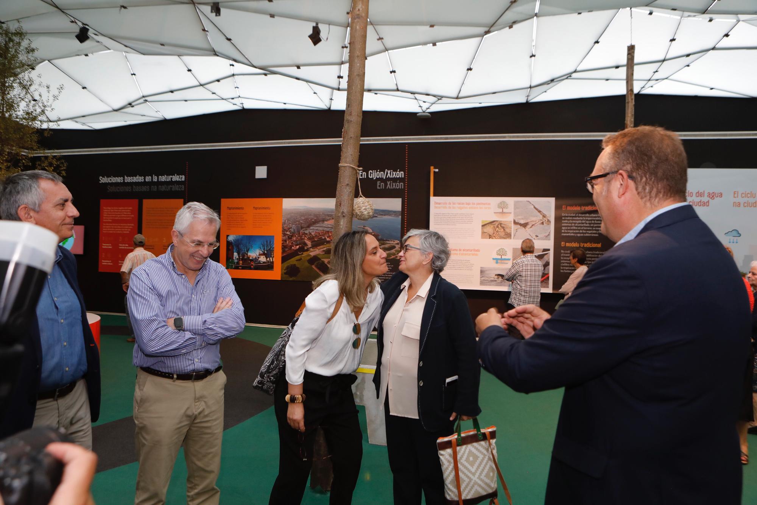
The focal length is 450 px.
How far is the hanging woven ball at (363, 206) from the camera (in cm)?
395.5
